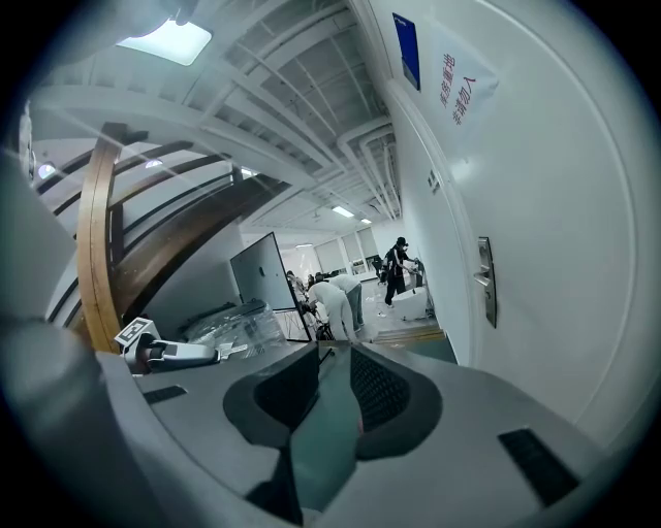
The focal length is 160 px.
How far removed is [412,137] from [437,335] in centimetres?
215.7

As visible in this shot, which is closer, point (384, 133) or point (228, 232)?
point (384, 133)

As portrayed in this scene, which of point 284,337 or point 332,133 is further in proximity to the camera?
point 332,133

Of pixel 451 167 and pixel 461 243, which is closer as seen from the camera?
pixel 451 167

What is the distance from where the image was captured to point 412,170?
1.12 metres

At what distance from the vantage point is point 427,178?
0.81 m

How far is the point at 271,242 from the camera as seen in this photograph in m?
1.69

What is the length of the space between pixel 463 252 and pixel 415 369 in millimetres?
754

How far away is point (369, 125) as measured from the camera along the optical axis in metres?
1.04

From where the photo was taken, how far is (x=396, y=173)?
224.7 cm

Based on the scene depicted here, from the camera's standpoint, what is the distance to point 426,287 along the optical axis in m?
2.93

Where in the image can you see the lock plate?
(485, 277)

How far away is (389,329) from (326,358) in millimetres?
1274

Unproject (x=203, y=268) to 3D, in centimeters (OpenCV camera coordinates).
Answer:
(-179.9, 3.4, 185.0)

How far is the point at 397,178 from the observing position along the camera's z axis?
2.42 m

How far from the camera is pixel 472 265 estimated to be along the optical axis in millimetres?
525

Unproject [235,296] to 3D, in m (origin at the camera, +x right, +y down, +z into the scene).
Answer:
(-1.515, 0.483, 2.238)

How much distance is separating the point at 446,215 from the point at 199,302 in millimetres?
2677
